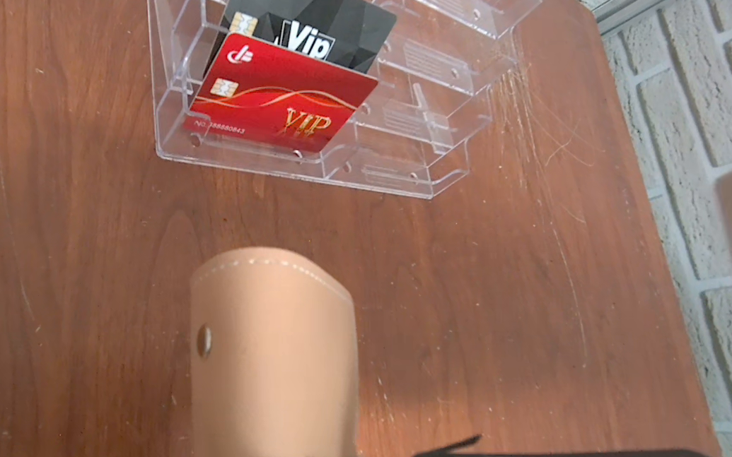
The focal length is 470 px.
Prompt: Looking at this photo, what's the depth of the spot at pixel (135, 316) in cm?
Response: 18.0 cm, roughly.

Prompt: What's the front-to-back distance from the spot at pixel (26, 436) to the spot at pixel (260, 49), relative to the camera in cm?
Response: I'd say 5.1 cm.

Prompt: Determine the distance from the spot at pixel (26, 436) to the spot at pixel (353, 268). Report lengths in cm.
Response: Around 17.7 cm.

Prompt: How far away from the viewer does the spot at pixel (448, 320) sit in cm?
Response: Around 32.9 cm.

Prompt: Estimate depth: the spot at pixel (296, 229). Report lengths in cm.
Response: 25.3 cm from the camera.

